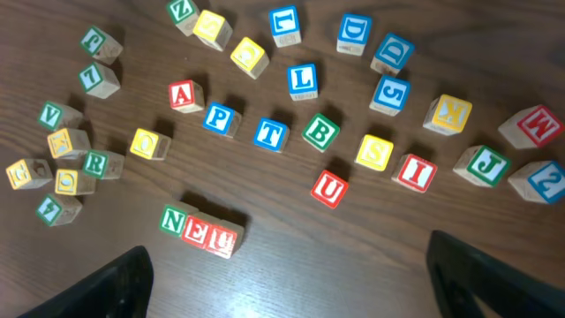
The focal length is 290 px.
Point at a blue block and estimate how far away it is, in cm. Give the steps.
Location: (395, 49)
Opposite edges: (381, 43), (408, 59)
Apparent size = sqrt((408 - 381)^2 + (59 - 43)^2) = 31 px
Real size: about 3.1 cm
Distance from the camera = focal length * real size / apparent size = 290 * 3.1 / 31 = 29.0 cm
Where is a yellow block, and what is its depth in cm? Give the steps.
Location: (375, 149)
Opposite edges: (359, 148), (388, 158)
Apparent size = sqrt((388 - 359)^2 + (158 - 148)^2) = 31 px
Real size: about 3.1 cm
Distance from the camera = focal length * real size / apparent size = 290 * 3.1 / 31 = 29.0 cm
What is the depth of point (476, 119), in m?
0.304
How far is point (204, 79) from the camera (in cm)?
35.7
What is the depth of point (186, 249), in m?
0.350
